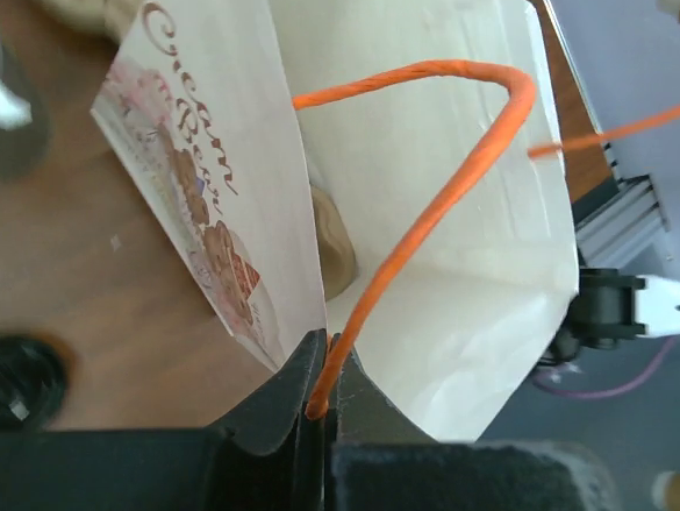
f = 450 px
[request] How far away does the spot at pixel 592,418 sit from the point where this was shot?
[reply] 635 millimeters
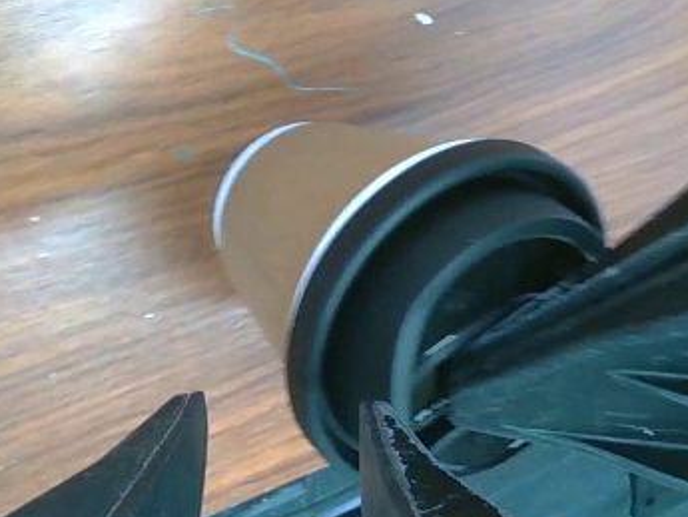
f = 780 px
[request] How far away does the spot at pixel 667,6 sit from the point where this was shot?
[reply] 309 millimeters
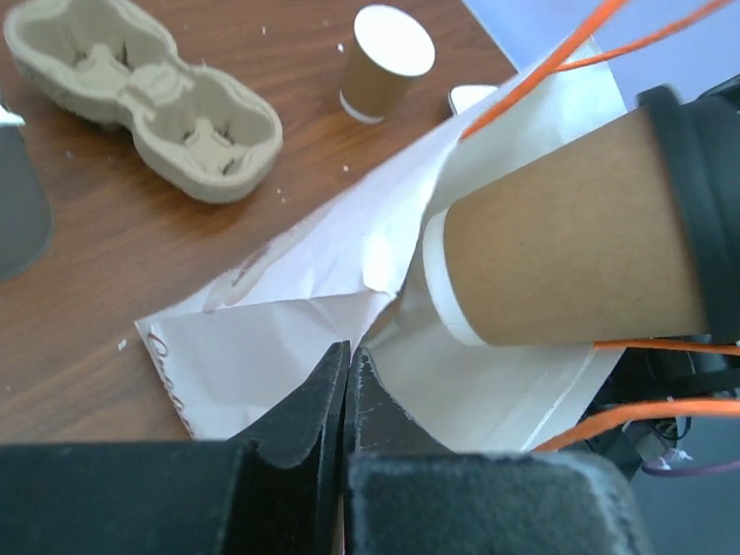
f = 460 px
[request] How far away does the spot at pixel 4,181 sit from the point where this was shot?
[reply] 274 millimeters
